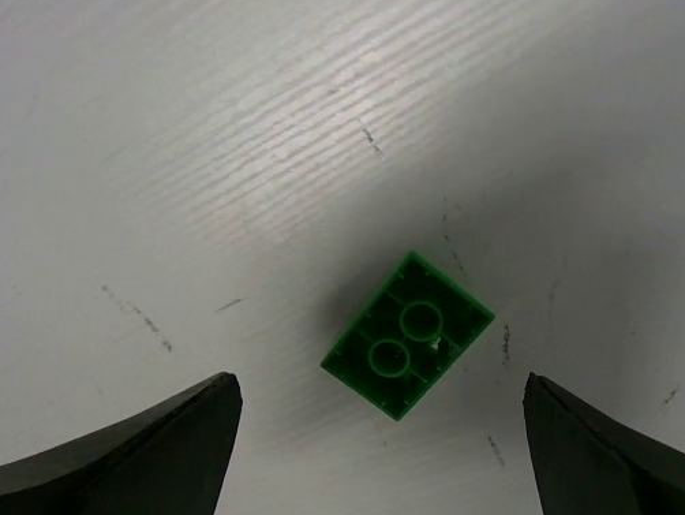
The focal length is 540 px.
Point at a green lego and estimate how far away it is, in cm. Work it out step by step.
Pixel: (420, 321)
Edges: (365, 306), (445, 370)
Span in pixels = √((445 − 365)² + (370 − 306)²) = 102 px
Actual span ≈ 3.2 cm
Distance from the camera = focal length × actual span / span in pixels = 540 × 3.2 / 102 = 16.9 cm
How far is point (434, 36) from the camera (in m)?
0.15
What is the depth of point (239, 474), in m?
0.22
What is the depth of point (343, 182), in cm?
16.9
